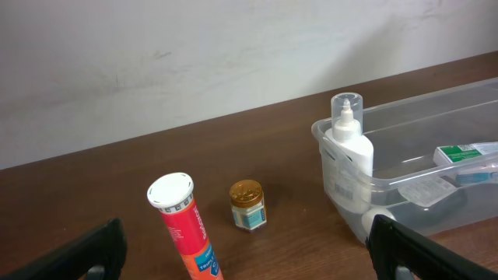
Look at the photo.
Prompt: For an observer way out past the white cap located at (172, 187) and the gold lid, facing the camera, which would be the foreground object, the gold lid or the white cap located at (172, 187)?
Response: The gold lid

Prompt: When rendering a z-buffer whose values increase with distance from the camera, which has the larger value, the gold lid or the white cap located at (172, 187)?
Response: The gold lid

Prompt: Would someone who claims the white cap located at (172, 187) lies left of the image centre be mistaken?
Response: No

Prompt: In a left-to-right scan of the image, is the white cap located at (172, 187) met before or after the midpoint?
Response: Before

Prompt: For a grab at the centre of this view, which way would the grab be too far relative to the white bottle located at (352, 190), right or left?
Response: Left

